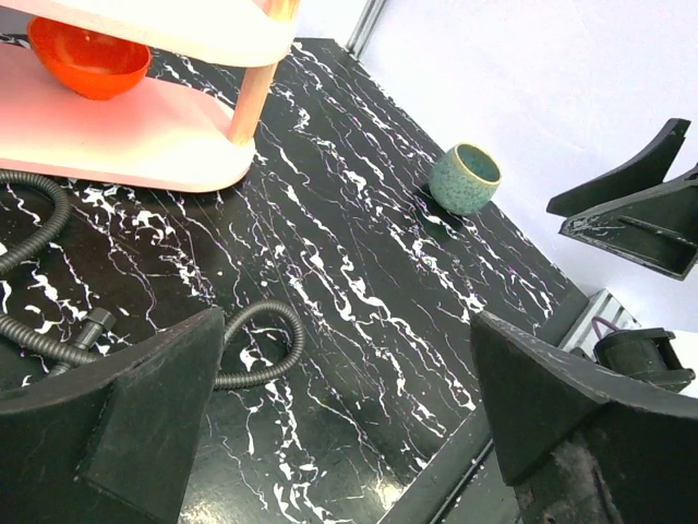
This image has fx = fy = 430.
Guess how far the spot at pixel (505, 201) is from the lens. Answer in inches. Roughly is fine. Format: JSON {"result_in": 33}
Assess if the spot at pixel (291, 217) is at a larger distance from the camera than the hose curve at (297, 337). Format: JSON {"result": true}
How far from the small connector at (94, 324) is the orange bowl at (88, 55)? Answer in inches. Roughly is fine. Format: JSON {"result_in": 12}
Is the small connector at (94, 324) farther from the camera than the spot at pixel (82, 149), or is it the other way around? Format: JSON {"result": "spot at pixel (82, 149)"}
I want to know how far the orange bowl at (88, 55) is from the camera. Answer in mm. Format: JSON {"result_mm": 465}
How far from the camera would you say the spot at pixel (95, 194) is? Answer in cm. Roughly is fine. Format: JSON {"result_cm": 45}
